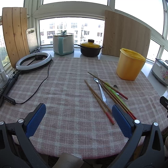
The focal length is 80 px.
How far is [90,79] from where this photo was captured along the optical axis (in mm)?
366

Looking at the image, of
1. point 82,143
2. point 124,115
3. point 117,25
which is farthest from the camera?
point 117,25

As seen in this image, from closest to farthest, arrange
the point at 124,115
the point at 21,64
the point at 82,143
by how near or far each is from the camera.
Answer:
the point at 124,115 → the point at 82,143 → the point at 21,64

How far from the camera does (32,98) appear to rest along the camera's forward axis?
0.246 metres

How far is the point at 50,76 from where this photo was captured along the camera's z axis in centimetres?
35.1

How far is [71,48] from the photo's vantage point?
1.851ft

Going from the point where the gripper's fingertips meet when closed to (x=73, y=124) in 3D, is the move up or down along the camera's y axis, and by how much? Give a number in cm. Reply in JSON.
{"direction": "down", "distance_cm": 8.4}

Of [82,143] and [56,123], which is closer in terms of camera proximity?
[82,143]

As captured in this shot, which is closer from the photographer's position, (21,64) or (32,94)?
(32,94)

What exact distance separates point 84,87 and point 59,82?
10.6 centimetres

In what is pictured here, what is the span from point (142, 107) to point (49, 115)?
0.360 meters

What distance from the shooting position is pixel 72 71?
0.396 m

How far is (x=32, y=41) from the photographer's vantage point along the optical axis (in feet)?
1.725

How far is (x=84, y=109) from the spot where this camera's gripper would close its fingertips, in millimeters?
128

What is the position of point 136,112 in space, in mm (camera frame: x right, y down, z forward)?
(206, 111, 246)

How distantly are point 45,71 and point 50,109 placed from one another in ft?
0.766

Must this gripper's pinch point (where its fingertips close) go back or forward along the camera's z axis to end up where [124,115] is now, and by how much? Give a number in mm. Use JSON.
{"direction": "back", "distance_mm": 53}

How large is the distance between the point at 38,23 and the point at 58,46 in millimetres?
415

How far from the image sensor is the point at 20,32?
0.336m

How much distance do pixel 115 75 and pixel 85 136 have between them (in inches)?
13.43

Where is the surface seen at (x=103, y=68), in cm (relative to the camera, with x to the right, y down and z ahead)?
(11.5, -9.3, 45.6)

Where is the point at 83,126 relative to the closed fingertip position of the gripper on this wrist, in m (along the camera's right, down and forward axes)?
(0.011, 0.090, 0.072)

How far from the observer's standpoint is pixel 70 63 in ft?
1.501

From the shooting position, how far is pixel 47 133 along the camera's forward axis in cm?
17.0

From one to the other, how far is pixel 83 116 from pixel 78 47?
64.7 centimetres

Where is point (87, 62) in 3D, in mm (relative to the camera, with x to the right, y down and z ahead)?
(26, -134, 487)
